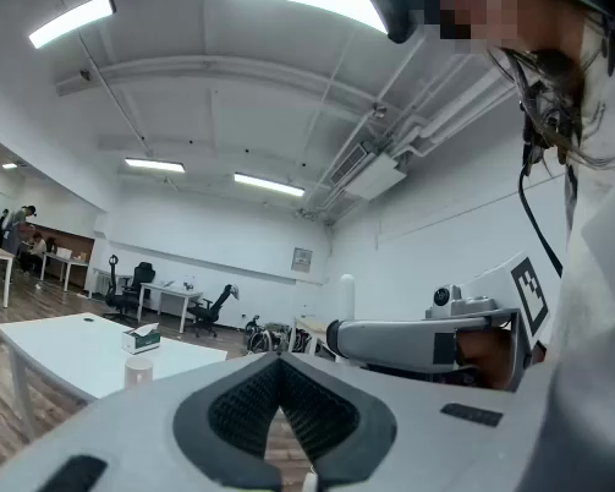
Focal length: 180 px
The cup at pixel <138, 371> sits 0.9 feet from the camera.
Out of the spot at <298, 250> and the spot at <225, 118>, the one further from the camera is the spot at <298, 250>.
The depth of the spot at <251, 186> is 12.5 feet.
The camera sees the spot at <190, 120> at a depth of 7.5 feet.
The z-distance from the camera to the spot at <248, 342> is 8.5 feet.
